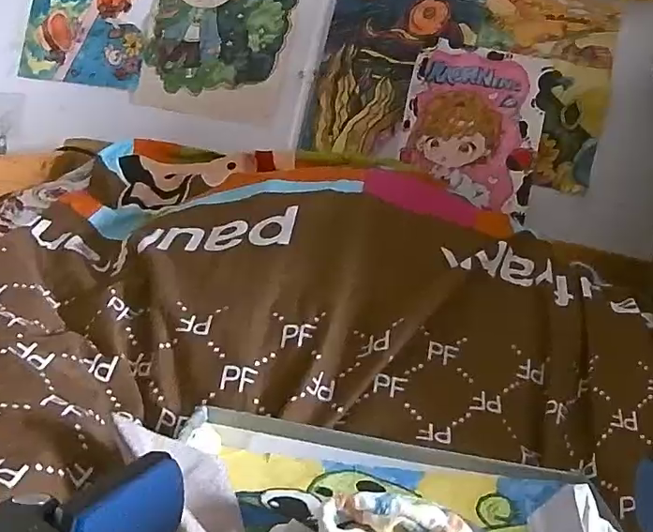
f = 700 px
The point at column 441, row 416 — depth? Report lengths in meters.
0.667 meters

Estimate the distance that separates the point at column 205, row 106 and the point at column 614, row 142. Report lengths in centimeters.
75.9 centimeters

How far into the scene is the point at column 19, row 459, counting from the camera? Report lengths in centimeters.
41.0 centimeters

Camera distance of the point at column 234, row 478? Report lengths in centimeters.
55.6 centimeters

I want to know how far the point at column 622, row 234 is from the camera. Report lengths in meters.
1.252 meters

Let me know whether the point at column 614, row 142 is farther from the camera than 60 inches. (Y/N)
N

